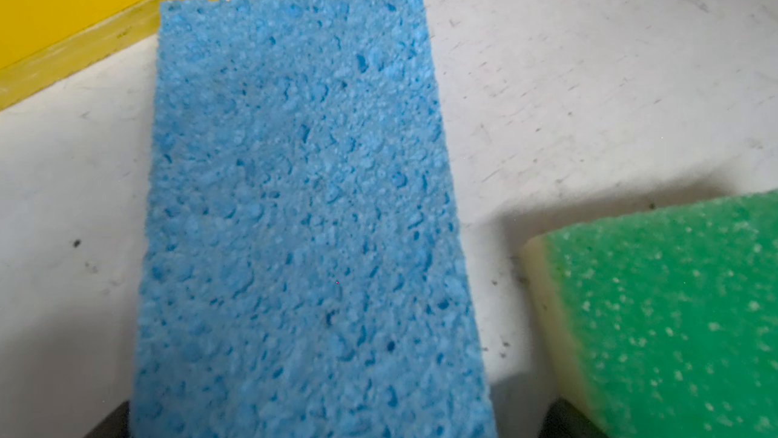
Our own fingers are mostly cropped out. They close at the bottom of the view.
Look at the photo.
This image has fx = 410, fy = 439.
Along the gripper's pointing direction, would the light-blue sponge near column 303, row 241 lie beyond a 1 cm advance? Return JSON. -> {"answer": true}
